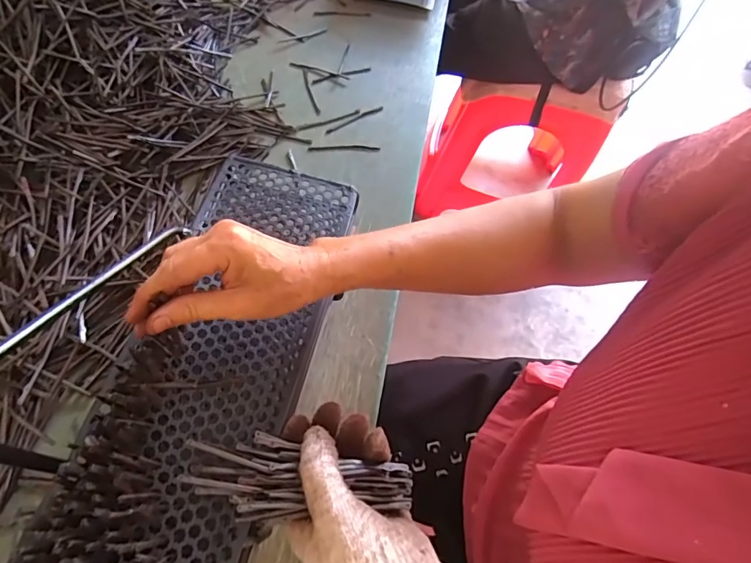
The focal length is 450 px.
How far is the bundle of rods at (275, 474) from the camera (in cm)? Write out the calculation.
Edges: (188, 446), (411, 497)
True size ≈ 15.8 cm
Size in the image = √((411 − 188)² + (497 − 446)²) = 229 px
Depth = focal length × true size / size in the image = 450 × 15.8 / 229 = 31.0 cm
